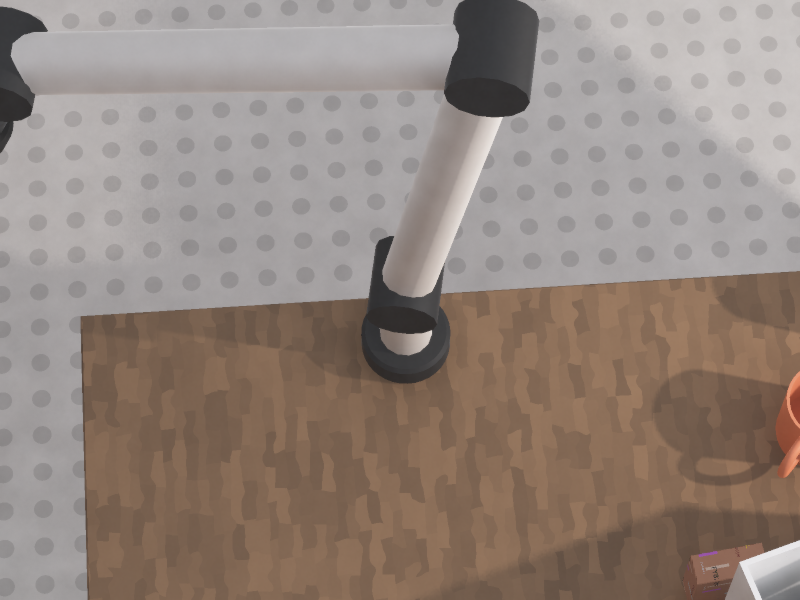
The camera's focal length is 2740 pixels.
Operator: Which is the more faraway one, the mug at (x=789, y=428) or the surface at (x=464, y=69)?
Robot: The mug at (x=789, y=428).
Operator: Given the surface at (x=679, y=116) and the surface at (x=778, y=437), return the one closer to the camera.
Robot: The surface at (x=778, y=437).
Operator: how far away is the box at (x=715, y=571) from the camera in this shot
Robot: 2.63 meters.
